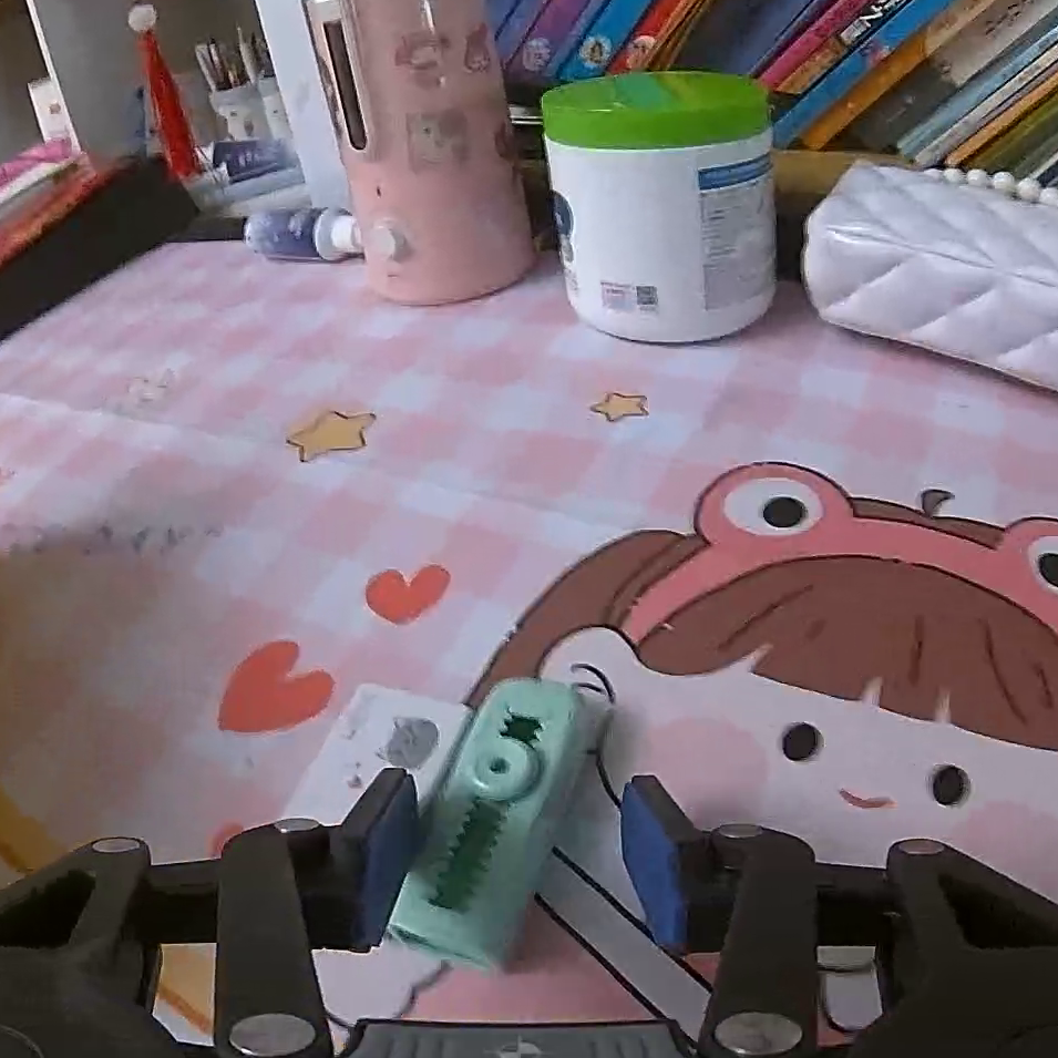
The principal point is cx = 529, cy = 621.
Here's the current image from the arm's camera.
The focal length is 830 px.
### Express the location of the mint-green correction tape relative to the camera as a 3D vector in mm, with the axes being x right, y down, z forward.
(-1, 44, 162)

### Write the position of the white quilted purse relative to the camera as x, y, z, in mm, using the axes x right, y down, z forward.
(158, -111, 243)

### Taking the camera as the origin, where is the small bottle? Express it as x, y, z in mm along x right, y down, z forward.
(-125, -214, 446)

